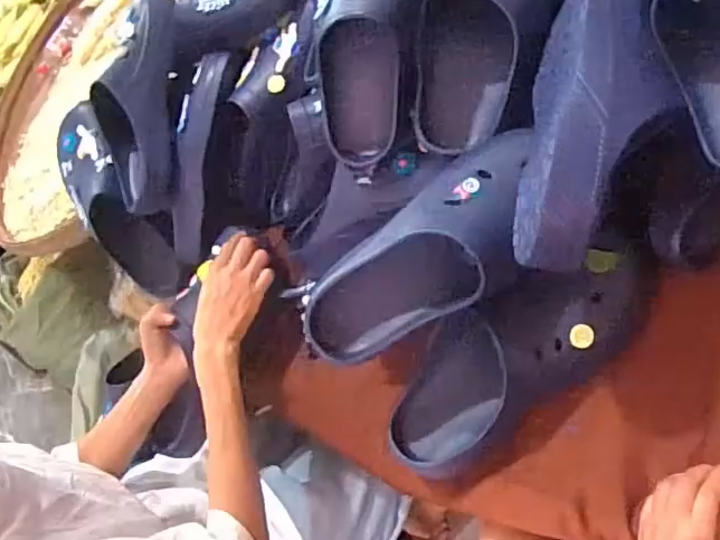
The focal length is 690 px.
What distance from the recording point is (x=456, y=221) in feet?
1.824

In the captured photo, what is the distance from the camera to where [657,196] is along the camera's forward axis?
0.576 metres

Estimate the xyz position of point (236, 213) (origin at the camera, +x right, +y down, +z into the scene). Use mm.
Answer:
(-162, -74, 869)

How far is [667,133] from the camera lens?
0.576m

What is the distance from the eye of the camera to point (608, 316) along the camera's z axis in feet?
1.873

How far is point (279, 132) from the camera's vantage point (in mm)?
841

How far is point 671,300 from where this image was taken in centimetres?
56.0

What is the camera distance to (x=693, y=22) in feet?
1.669

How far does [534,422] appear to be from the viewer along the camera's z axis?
1.925 feet

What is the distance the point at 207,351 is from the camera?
730 millimetres

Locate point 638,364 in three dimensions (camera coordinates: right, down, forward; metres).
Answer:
(0.243, 0.082, 0.559)

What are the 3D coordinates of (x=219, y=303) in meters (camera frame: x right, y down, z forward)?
(-0.157, 0.030, 0.743)
